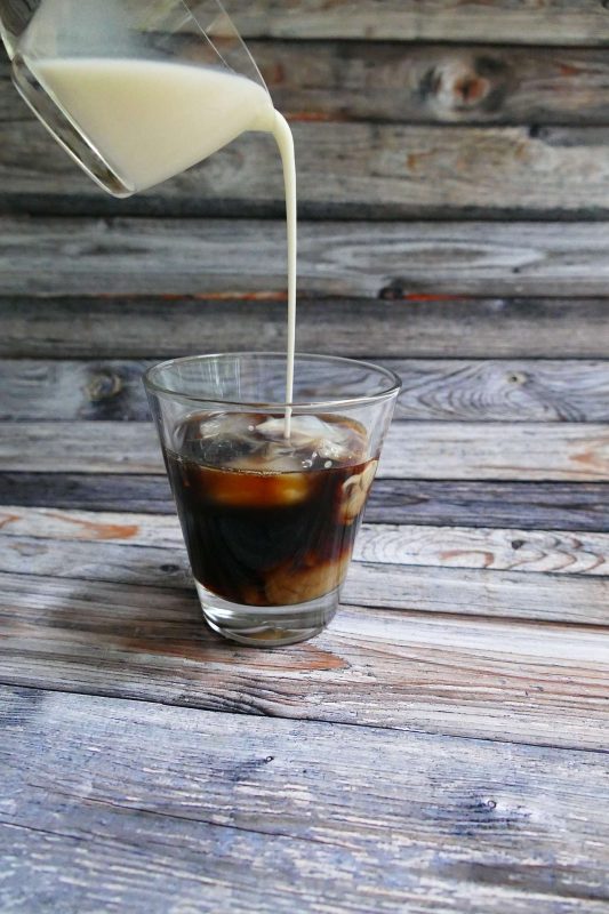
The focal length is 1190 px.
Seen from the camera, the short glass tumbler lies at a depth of 15.4 inches.
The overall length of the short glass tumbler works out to 3.9 inches.
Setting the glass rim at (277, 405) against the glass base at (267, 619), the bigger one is the glass rim.
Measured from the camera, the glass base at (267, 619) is 16.2 inches away.
